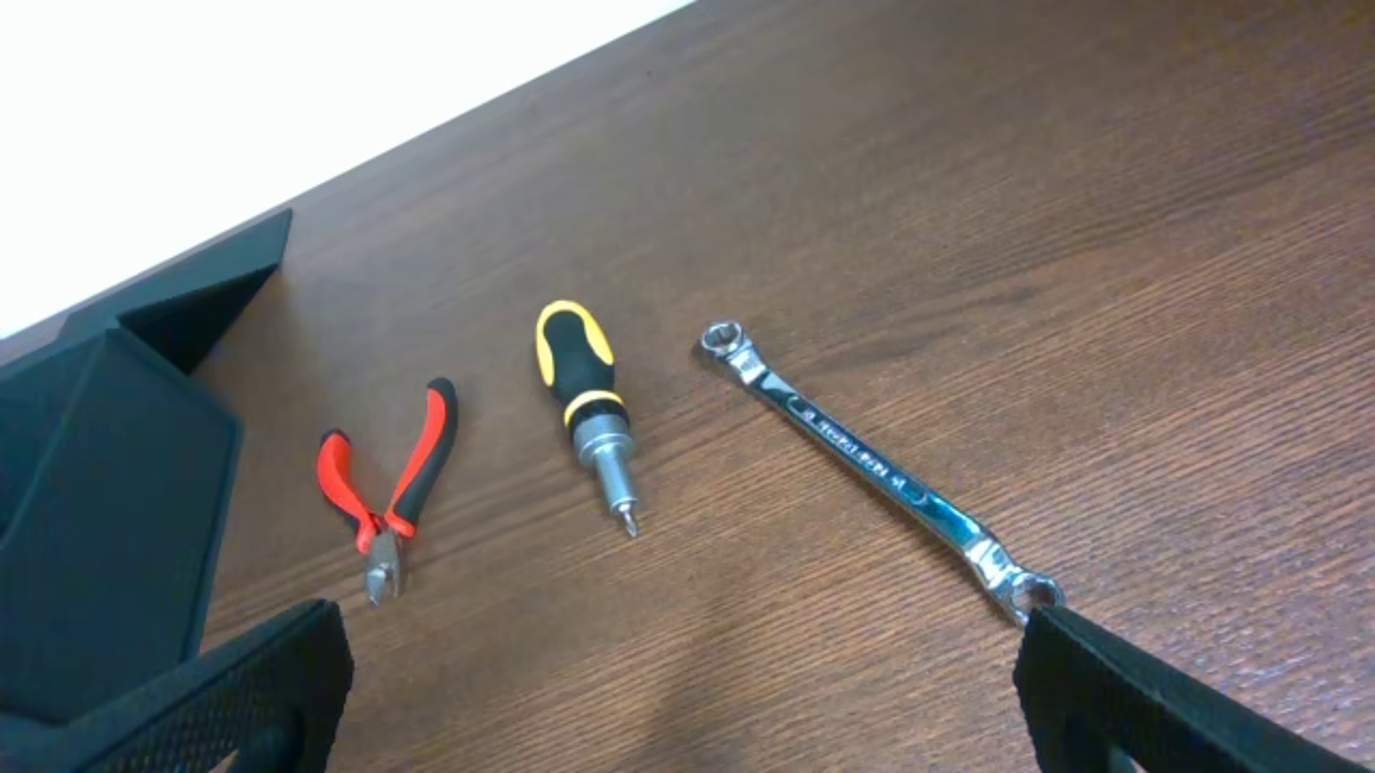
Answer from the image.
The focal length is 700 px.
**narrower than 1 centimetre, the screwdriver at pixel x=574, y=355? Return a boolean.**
false

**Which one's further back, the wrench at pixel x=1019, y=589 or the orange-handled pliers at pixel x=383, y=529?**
orange-handled pliers

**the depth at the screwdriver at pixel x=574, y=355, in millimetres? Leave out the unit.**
290

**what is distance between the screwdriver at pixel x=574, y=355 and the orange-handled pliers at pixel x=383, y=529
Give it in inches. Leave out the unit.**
4.3

